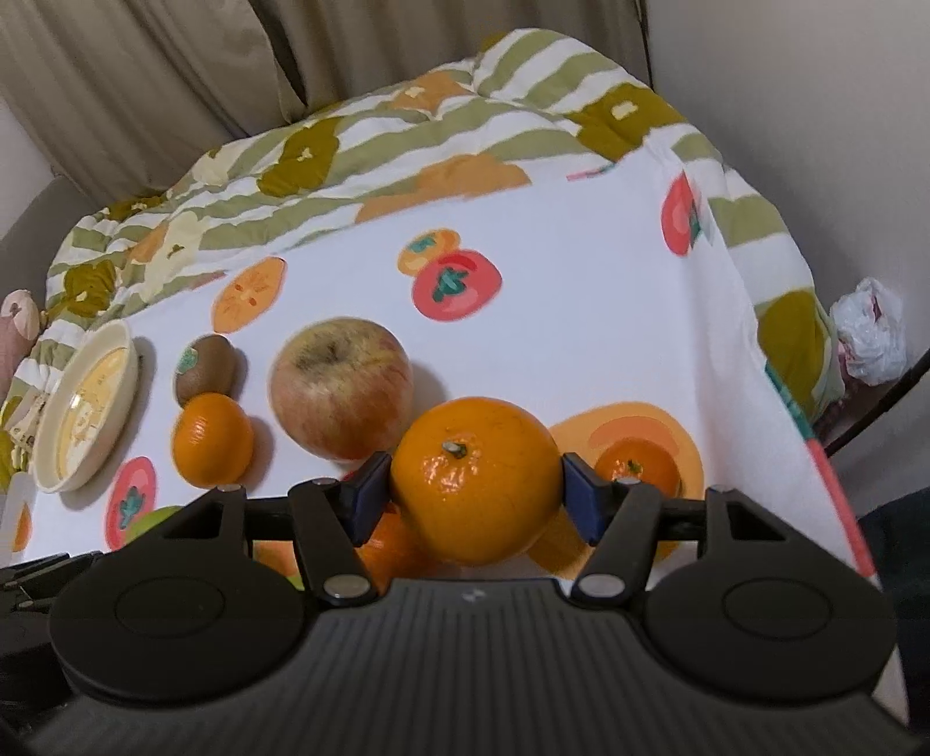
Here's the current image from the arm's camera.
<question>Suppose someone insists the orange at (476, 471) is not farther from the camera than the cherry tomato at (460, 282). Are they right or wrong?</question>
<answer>Right.</answer>
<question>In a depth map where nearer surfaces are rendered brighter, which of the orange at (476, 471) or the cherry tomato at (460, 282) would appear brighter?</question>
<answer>The orange.</answer>
